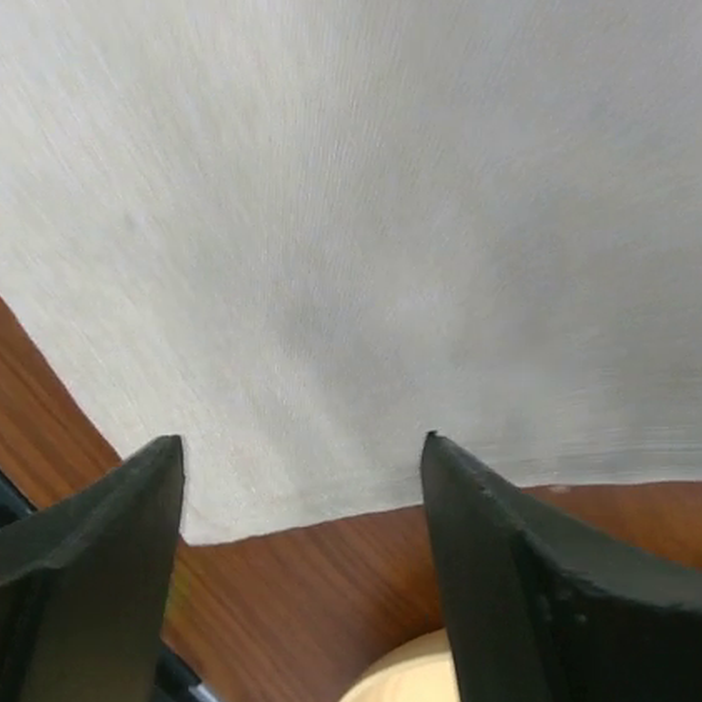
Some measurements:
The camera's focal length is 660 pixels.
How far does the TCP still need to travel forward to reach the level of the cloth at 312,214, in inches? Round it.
roughly 2 inches

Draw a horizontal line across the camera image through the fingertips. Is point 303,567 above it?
no

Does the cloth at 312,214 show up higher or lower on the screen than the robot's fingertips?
higher

